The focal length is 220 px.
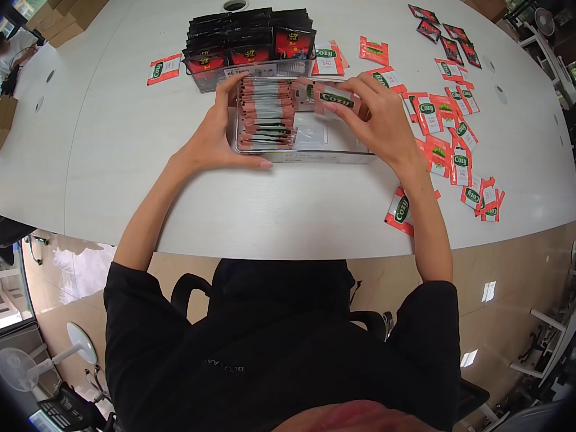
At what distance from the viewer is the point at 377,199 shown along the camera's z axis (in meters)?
0.345

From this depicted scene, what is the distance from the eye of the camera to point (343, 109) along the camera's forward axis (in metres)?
0.263

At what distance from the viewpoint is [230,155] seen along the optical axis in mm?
287

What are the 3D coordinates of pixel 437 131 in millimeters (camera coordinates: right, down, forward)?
(299, -164, 345)

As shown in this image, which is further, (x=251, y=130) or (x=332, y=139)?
(x=332, y=139)

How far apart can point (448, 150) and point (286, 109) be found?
1.106ft

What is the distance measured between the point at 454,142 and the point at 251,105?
16.05 inches

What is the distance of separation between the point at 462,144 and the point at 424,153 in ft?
0.407

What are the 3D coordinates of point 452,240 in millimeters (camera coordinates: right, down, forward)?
(328, 55, 351)

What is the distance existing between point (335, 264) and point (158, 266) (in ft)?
3.064

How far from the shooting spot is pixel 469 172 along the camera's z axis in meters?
0.343

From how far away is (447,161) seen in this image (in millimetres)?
346

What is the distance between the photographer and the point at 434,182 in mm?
349

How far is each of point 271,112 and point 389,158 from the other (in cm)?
16.4

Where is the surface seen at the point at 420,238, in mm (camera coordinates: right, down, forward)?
(209, 39, 305)

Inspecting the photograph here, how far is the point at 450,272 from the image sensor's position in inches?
11.60

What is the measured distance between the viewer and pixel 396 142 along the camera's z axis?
239 millimetres

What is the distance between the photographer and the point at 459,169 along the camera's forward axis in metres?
0.344

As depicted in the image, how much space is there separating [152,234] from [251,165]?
19.2 centimetres
